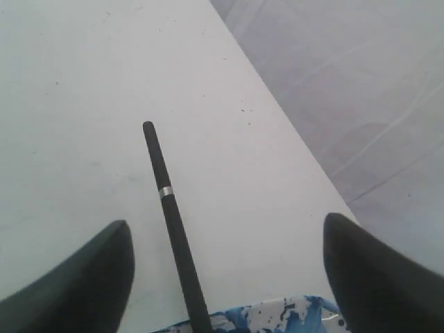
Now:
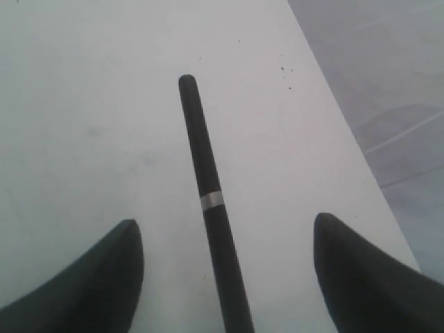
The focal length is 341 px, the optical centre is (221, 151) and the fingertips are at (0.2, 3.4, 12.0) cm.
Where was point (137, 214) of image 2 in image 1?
[126, 216]
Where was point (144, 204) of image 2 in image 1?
[132, 210]
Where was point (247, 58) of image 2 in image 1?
[210, 106]
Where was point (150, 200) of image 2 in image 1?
[136, 208]
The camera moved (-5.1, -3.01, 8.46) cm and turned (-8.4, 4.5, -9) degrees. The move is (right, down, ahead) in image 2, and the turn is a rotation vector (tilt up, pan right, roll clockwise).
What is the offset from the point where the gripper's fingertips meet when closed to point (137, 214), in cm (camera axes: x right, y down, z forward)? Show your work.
Same point in image 1: (126, 216)
Lens distortion: small
Without the rotation = (126, 216) rotated by (8.4, -4.5, 9) degrees = (93, 149)
Parallax in y = 149 - 214 = -65 px
Pixels from centre = 149 - 151 = -2 px
Depth = (focal length × move down - pixels from centre × move ahead) / parallax = (341 × (-3.01) - (-2) × 8.46) / (-65) = (-1026.41 - (-16.92)) / (-65) = -1009.49 / (-65) = 15.5 cm
Right of the camera = (x - centre x) × depth / focal length = (137 - 221) × 15.5 / 341 = -3.8 cm
Down from the camera = (y - centre y) × depth / focal length = (214 - 151) × 15.5 / 341 = 2.9 cm
Offset = (right, down, depth) - fingertips = (-3.8, 2.9, 15.5) - (0.2, 3.4, 12.0) = (-4.0, -0.5, 3.5) cm
Between the fingers? no
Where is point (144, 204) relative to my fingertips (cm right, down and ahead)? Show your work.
Same point in image 1: (132, 210)
Lens distortion: small
Without the rotation = (132, 210) rotated by (8.4, -4.5, 9) degrees = (100, 144)
Parallax in y = 144 - 204 = -60 px
Pixels from centre = 144 - 151 = -7 px
Depth = (focal length × move down - pixels from centre × move ahead) / parallax = (341 × (-3.01) - (-7) × 8.46) / (-60) = (-1026.41 - (-59.22)) / (-60) = -967.19 / (-60) = 16.1 cm
Right of the camera = (x - centre x) × depth / focal length = (144 - 221) × 16.1 / 341 = -3.6 cm
Down from the camera = (y - centre y) × depth / focal length = (204 - 151) × 16.1 / 341 = 2.5 cm
Offset = (right, down, depth) - fingertips = (-3.6, 2.5, 16.1) - (0.2, 3.4, 12.0) = (-3.8, -0.9, 4.1) cm
Between the fingers? no
